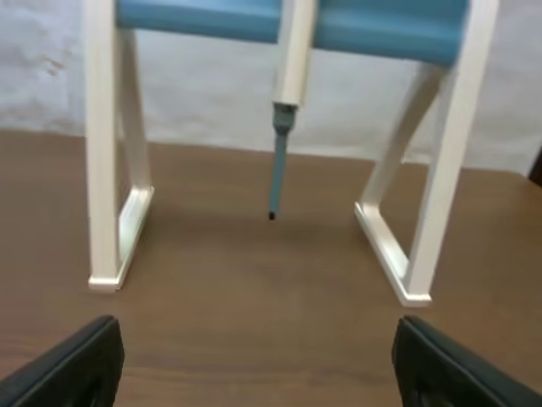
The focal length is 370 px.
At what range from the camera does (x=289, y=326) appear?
0.319 meters

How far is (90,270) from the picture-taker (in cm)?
33.8

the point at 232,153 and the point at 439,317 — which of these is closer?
the point at 439,317

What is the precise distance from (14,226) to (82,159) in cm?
16.8

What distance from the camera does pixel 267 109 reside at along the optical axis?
599 mm

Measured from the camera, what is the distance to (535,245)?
19.24 inches

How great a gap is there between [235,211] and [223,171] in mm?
109

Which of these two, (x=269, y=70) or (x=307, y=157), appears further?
(x=307, y=157)

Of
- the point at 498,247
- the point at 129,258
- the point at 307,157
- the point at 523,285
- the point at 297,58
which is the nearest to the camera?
the point at 297,58

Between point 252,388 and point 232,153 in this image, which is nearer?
point 252,388

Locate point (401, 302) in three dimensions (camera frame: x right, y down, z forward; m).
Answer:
(0.127, 0.096, 0.364)

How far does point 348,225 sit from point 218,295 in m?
0.204

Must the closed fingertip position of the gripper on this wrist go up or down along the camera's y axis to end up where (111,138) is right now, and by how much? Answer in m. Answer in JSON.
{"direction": "up", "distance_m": 0.085}

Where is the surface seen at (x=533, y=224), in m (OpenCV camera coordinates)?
(0.376, 0.030, 0.539)

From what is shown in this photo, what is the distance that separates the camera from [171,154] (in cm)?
57.2

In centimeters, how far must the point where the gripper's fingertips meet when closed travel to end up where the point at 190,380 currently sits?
19.8

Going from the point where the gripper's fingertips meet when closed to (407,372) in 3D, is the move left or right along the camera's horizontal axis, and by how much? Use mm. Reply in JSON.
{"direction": "right", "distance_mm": 38}

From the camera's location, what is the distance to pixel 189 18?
259 millimetres

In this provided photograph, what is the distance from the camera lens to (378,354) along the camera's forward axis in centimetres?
30.7

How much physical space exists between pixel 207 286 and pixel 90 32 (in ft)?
0.748

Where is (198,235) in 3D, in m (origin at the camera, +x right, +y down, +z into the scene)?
(-0.081, 0.036, 0.409)

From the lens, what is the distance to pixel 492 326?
35.3 cm

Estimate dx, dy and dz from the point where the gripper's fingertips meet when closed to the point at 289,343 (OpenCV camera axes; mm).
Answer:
(18, 80, 207)

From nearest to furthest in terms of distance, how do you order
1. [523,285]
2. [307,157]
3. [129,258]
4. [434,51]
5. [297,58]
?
1. [297,58]
2. [434,51]
3. [129,258]
4. [523,285]
5. [307,157]

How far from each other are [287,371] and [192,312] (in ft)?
0.307

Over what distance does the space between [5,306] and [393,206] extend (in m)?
0.462

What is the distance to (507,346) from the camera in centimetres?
33.4
